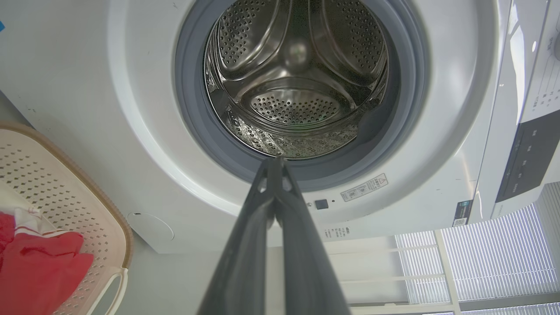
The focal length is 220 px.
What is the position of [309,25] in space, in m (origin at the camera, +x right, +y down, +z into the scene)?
(0.085, -0.338, 0.569)

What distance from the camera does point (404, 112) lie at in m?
0.29

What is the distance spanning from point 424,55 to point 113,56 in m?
0.40

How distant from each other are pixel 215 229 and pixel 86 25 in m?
0.40

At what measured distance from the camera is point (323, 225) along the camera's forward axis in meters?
0.42

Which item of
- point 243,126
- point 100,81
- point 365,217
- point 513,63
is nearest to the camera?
point 513,63

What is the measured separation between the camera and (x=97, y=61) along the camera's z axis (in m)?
0.28

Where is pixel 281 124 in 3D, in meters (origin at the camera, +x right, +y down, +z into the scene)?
(0.012, -0.099, 0.752)

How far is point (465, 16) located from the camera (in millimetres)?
225

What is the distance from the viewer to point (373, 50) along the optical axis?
0.57 m

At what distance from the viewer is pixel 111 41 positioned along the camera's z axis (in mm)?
272

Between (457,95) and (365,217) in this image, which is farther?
(365,217)

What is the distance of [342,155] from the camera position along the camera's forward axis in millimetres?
396

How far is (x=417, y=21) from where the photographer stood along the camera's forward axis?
0.24m

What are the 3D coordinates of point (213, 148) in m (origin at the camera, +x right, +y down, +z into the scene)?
(-0.110, -0.007, 0.370)

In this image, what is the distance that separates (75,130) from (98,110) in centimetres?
8.0

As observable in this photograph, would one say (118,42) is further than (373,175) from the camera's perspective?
No

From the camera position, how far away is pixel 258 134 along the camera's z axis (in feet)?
2.35

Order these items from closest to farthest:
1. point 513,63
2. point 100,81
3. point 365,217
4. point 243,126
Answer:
point 513,63 < point 100,81 < point 365,217 < point 243,126

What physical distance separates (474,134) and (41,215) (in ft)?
2.30

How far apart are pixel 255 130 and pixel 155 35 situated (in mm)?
456

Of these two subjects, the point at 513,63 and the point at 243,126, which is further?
the point at 243,126

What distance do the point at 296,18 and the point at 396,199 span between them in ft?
1.64
